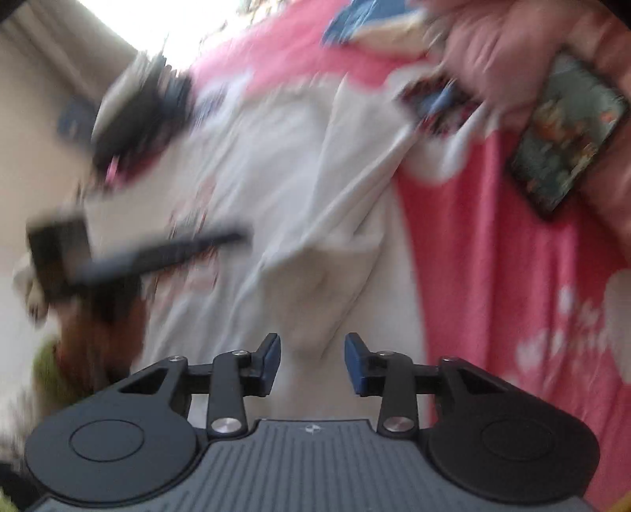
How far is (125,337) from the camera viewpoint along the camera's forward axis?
19.3cm

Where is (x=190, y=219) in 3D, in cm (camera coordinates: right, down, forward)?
(-16.9, -6.7, 37.3)

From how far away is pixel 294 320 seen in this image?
250 mm

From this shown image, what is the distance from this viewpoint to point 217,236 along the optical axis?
0.18 meters

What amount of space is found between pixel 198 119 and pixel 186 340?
0.43m

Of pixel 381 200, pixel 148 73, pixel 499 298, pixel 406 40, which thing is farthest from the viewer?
pixel 148 73

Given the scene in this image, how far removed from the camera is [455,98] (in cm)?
26.5

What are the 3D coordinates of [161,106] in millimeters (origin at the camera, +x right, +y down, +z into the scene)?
(-321, -341, 489)

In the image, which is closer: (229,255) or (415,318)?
(415,318)

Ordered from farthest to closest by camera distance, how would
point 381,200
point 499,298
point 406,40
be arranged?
1. point 406,40
2. point 381,200
3. point 499,298

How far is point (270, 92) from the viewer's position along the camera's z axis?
410 millimetres

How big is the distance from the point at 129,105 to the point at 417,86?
0.55 m

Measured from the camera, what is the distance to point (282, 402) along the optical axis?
0.23 metres

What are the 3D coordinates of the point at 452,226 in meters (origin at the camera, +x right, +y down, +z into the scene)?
(0.115, -0.035, 0.225)

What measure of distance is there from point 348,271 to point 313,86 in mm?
297

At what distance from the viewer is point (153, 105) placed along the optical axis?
0.48m

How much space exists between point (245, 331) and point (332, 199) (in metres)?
0.15

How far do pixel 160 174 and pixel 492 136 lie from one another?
0.52m

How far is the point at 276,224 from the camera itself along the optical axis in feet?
0.95

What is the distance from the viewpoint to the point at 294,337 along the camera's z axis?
244 millimetres

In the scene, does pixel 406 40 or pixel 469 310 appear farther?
pixel 406 40

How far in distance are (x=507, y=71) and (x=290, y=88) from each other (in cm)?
31.6

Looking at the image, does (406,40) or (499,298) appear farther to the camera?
(406,40)
